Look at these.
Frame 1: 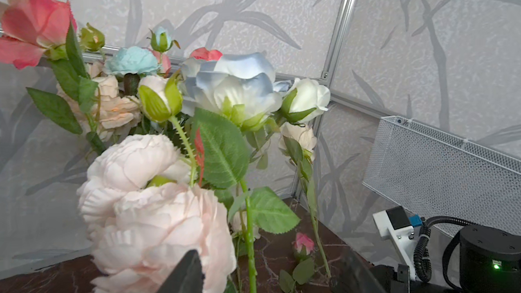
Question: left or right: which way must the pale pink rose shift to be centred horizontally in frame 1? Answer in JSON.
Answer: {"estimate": "right"}

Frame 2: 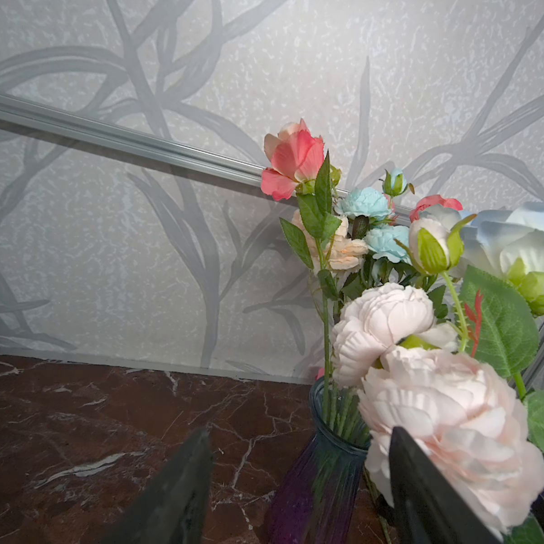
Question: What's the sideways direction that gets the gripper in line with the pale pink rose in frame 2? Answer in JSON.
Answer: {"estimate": "right"}

